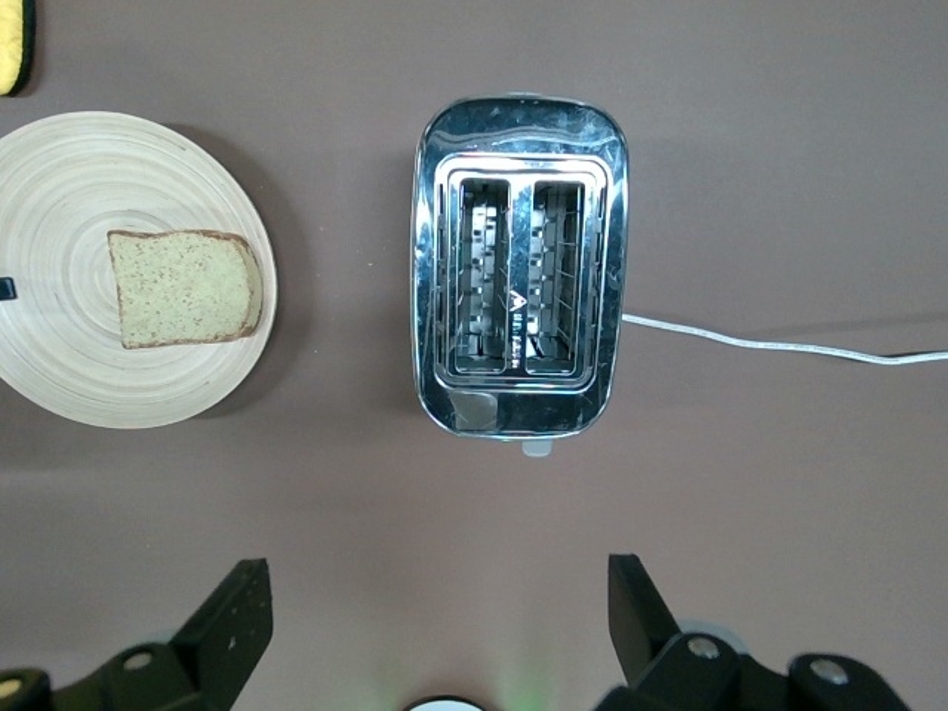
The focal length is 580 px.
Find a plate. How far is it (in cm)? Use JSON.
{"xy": [86, 174], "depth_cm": 54.5}
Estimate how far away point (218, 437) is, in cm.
62.9
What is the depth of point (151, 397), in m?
0.59
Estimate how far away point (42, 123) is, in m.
0.52
